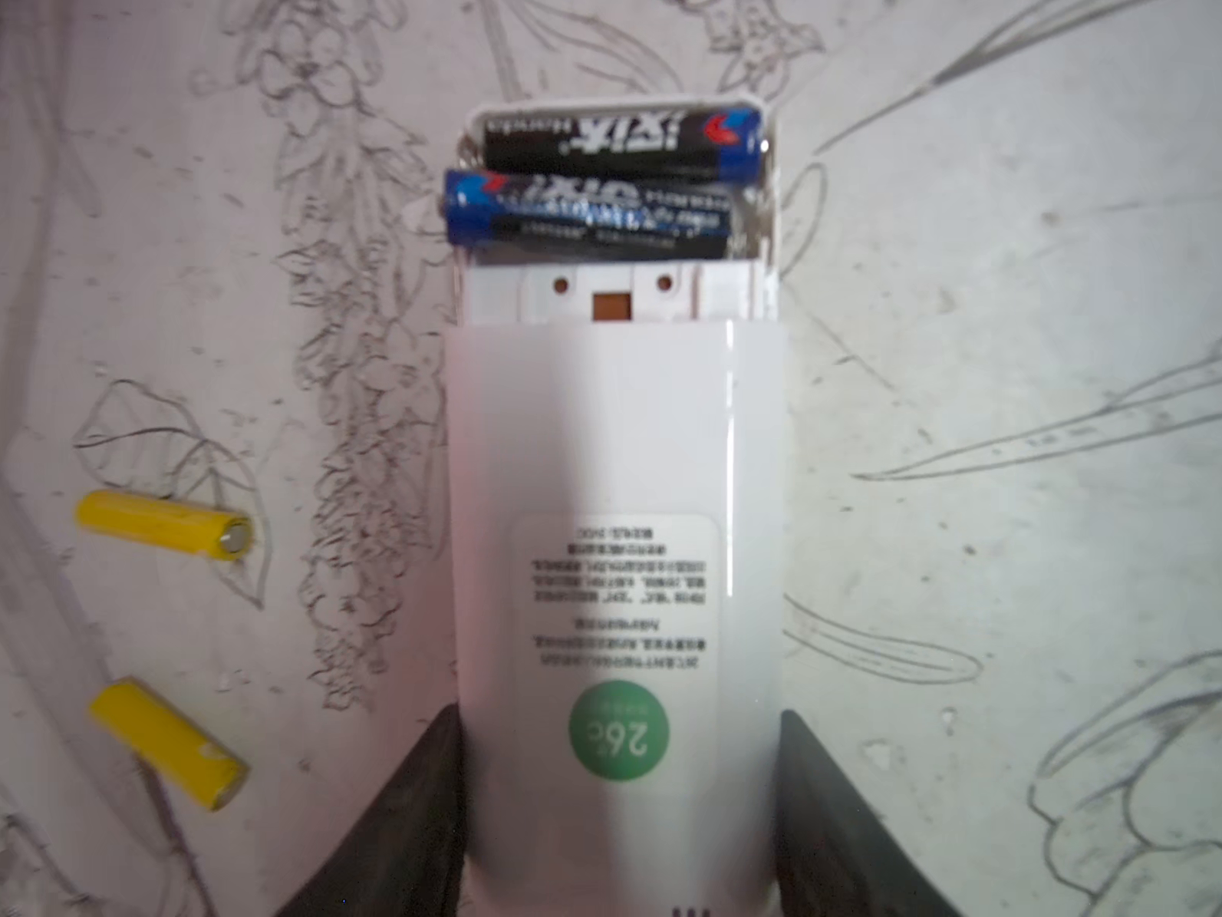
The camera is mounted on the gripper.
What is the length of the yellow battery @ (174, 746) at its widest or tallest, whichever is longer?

0.044 meters

